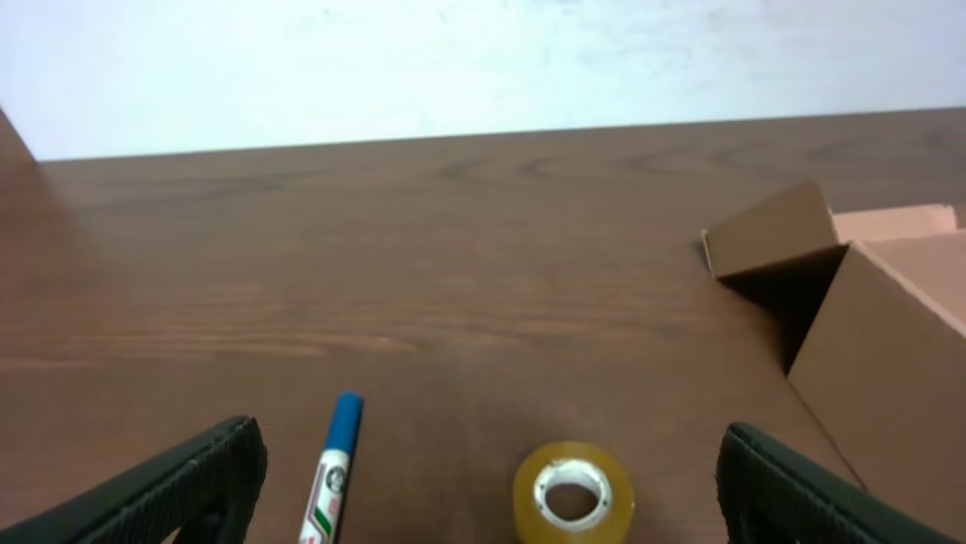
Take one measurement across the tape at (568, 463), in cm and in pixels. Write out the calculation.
Actual size ≈ 5.5 cm
Edges: (513, 492), (633, 492)
Size in pixels = 633 − 513 = 120 px
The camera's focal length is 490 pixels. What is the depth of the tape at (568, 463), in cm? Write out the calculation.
Depth = focal length × actual size ÷ size in pixels = 490 × 5.5 ÷ 120 = 22.5 cm
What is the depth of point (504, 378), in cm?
30.7
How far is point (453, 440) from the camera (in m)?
0.27
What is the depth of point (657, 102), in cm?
57.7
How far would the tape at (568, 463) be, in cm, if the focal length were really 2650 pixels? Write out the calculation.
Depth = focal length × actual size ÷ size in pixels = 2650 × 5.5 ÷ 120 = 121.5 cm
